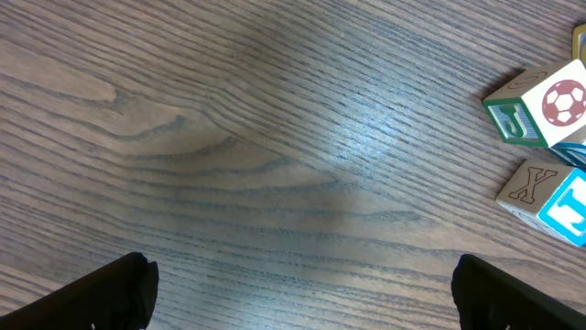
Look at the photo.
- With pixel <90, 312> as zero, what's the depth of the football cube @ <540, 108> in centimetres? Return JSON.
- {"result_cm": 7.0}
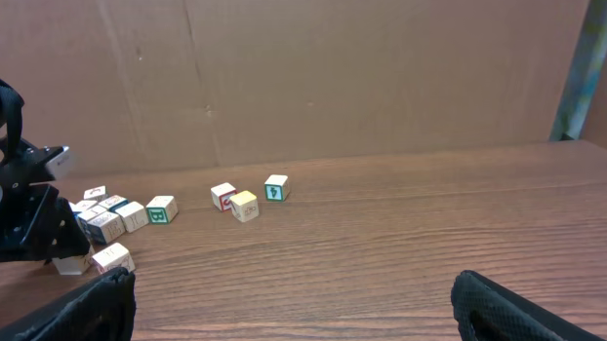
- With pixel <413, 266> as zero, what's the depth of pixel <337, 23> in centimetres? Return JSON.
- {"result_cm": 17.8}
